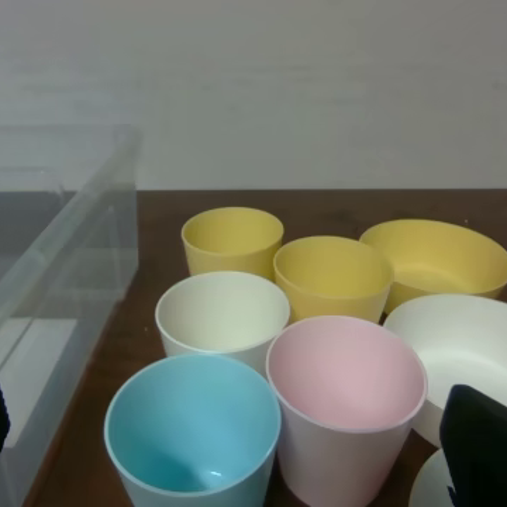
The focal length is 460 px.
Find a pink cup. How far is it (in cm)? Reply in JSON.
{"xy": [348, 380], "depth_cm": 26.1}
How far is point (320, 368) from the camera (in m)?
0.259
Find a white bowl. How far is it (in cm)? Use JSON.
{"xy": [489, 347], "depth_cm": 32.2}
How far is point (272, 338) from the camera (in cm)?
23.8
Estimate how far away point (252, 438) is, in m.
0.228
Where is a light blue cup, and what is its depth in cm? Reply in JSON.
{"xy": [195, 410], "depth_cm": 24.4}
